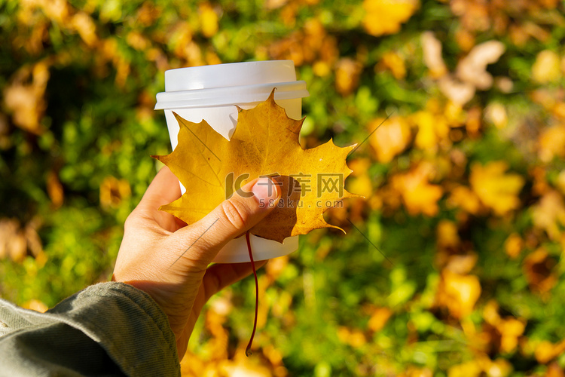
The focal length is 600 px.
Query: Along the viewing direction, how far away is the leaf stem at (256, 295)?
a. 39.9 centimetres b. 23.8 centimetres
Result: a.
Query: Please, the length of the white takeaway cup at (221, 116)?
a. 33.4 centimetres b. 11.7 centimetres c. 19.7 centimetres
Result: b.
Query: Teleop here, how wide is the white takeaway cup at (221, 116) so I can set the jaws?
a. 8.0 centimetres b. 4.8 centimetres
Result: a.
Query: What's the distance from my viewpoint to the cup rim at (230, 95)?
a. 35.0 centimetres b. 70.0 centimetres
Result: a.
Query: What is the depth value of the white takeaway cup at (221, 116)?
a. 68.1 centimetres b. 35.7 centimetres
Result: b.
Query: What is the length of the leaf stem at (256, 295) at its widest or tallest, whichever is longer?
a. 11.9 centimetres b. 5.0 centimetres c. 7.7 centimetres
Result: c.
